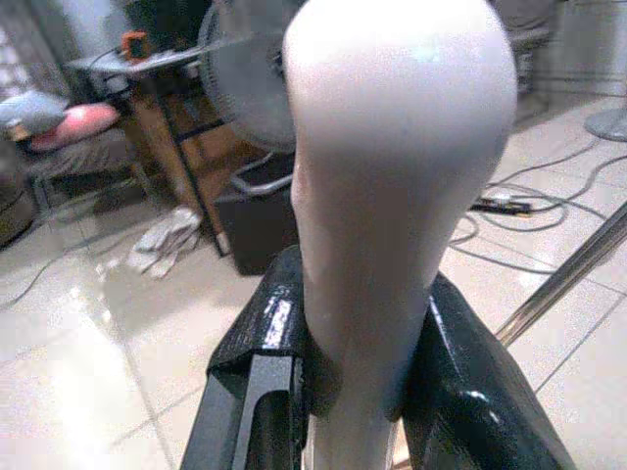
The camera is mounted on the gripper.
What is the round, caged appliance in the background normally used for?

Blowing air to cool people

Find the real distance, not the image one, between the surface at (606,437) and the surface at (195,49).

The distance is about 51 inches.

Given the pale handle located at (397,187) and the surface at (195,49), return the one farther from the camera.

The surface at (195,49), I'd say.

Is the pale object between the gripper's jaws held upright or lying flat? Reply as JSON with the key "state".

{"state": "upright"}

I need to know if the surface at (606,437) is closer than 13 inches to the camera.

no

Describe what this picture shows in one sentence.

A black gripper holds a pale, smooth object with a rounded end in a room with a shiny tiled floor, with a fan, a desk and loose cables in the background.

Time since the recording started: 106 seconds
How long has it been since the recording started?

106 seconds

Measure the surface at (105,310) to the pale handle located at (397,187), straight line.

Roughly 53 inches.

